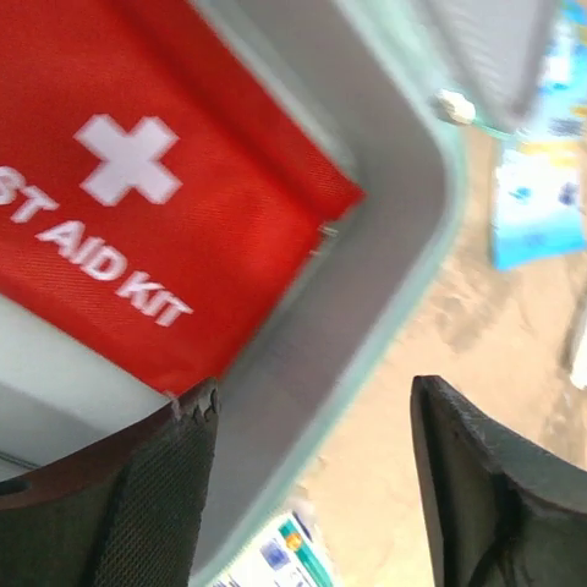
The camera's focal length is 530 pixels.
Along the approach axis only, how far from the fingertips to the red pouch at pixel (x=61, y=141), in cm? 8.4 cm forward.
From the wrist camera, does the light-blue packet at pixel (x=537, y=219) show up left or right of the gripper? Looks like right.
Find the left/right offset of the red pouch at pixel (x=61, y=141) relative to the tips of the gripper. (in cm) Approximately 9.5 cm left.
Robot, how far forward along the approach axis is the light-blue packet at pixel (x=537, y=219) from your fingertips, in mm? Approx. 209 mm.
